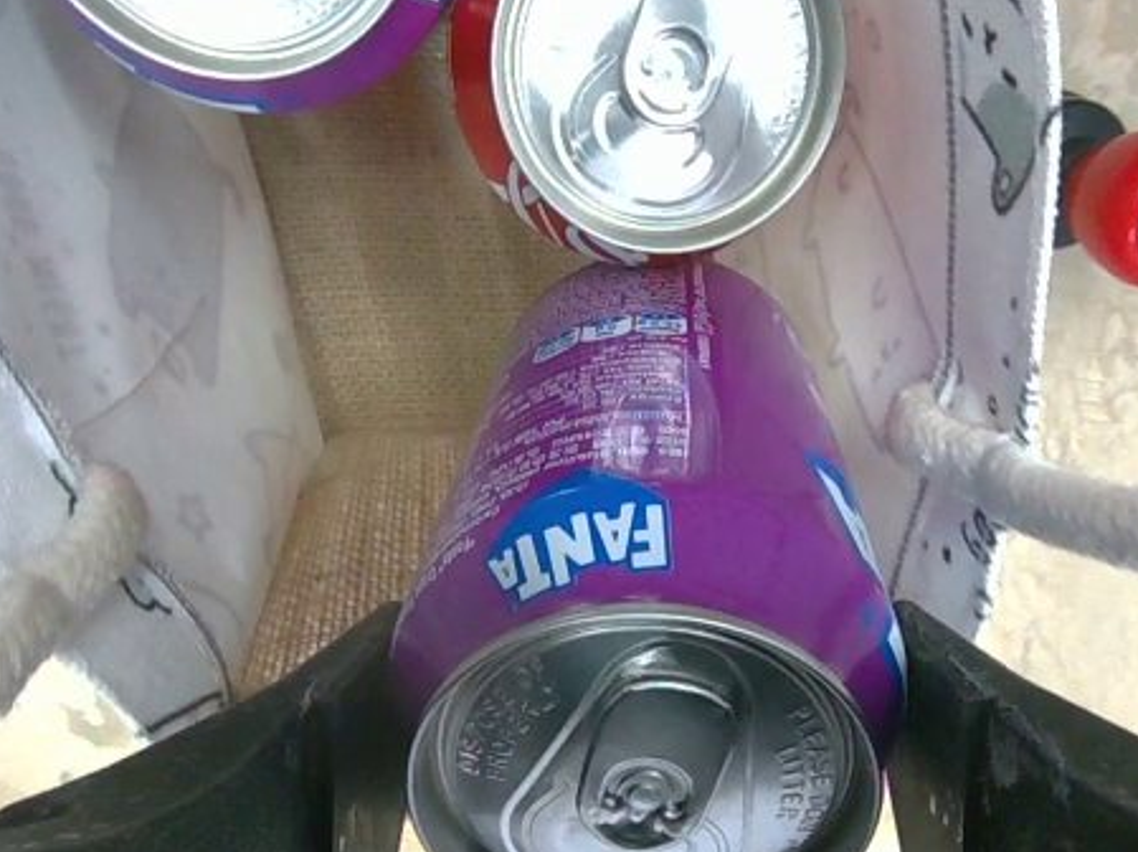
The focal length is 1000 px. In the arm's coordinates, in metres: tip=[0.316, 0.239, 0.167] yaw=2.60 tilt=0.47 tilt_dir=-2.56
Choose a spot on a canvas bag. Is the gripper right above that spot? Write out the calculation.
Canvas bag: at (59, 290)
Where the gripper would land: (650, 618)
Error right in the picture ≈ -0.085 m
Error up in the picture ≈ 0.044 m
Picture right, in the arm's axes = (cos(yaw), sin(yaw)) = (cos(2.60), sin(2.60)) = (-0.857, 0.516)
Picture up, in the arm's axes = (-sin(yaw), cos(yaw)) = (-0.516, -0.857)
Move = error right · picture right + error up · picture up = -0.085 · (-0.857, 0.516) + 0.044 · (-0.516, -0.857) = (0.050, -0.082) m
New position = tip + move = (0.316, 0.239) + (0.050, -0.082) = (0.366, 0.157) m
Distance to move = √(0.050² + (-0.082)²) = 0.096 m
Lined up (within 0.02 m)? 0.096 ≥ 0.02, so no
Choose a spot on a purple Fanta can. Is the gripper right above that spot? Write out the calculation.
Purple Fanta can: at (650, 658)
Where the gripper would land: (650, 618)
Error right in the picture ≈ -0.007 m
Error up in the picture ≈ 0.020 m, ignoring height (the point only appears below the landing spot because of the viewpoint)
Picture right, in the arm's axes = (cos(yaw), sin(yaw)) = (cos(2.60), sin(2.60)) = (-0.857, 0.516)
Picture up, in the arm's axes = (-sin(yaw), cos(yaw)) = (-0.516, -0.857)
Move = error right · picture right + error up · picture up = -0.007 · (-0.857, 0.516) + 0.020 · (-0.516, -0.857) = (-0.004, -0.021) m
New position = tip + move = (0.316, 0.239) + (-0.004, -0.021) = (0.312, 0.218) m
Distance to move = √((-0.004)² + (-0.021)²) = 0.021 m
Lined up (within 0.02 m)? 0.021 ≥ 0.02, so no
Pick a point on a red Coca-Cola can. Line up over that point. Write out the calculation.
Red Coca-Cola can: at (650, 36)
Where the gripper would land: (650, 618)
Error right in the picture ≈ 0.008 m
Error up in the picture ≈ 0.078 m
Picture right, in the arm's axes = (cos(yaw), sin(yaw)) = (cos(2.60), sin(2.60)) = (-0.857, 0.516)
Picture up, in the arm's axes = (-sin(yaw), cos(yaw)) = (-0.516, -0.857)
Move = error right · picture right + error up · picture up = 0.008 · (-0.857, 0.516) + 0.078 · (-0.516, -0.857) = (-0.047, -0.063) m
New position = tip + move = (0.316, 0.239) + (-0.047, -0.063) = (0.269, 0.176) m
Distance to move = √((-0.047)² + (-0.063)²) = 0.079 m
Lined up already (within 0.02 m)? 0.079 ≥ 0.02, so no
